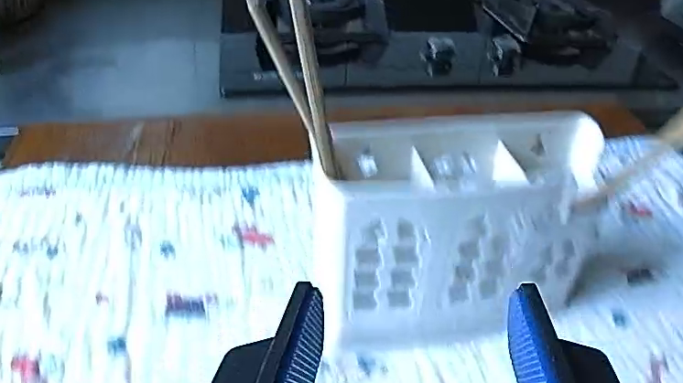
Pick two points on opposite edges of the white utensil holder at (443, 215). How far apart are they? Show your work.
Actual size ≈ 14.8 cm
Opposite edges: (456, 117), (464, 333)
Size in the image = √((464 − 456)² + (333 − 117)²) = 216 px
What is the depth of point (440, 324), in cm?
37.1
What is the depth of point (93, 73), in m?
0.67
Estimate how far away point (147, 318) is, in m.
0.36
